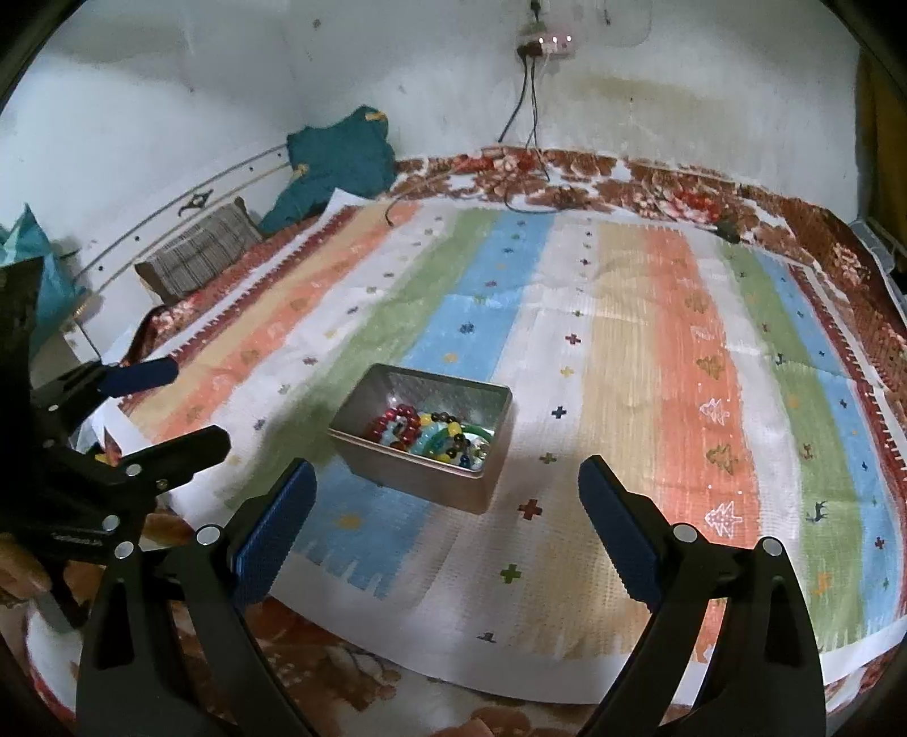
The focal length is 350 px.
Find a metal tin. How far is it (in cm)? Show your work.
Pixel: (486, 405)
Edge pixels: (403, 491), (435, 374)
Apparent size = √((435 - 403)² + (491 - 374)²) = 121 px
Real size ≈ 11.2 cm
Distance = focal length · real size / apparent size = 350 · 11.2 / 121 = 32.4 cm
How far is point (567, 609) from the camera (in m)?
0.200
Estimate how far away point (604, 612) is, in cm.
19.2
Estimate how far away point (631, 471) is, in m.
0.284
